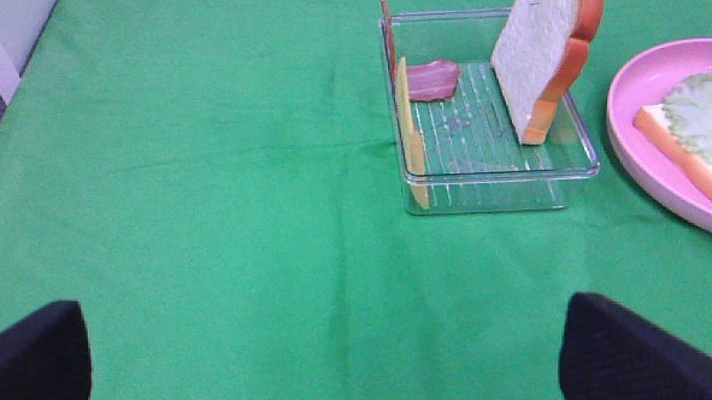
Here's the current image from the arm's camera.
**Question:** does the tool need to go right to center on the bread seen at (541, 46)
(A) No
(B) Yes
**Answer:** B

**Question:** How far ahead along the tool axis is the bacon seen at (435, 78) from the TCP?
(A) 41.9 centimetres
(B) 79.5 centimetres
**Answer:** A

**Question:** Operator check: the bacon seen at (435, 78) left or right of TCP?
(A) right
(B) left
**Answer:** A

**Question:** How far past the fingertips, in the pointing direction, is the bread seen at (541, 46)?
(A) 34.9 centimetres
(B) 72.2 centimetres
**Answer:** A

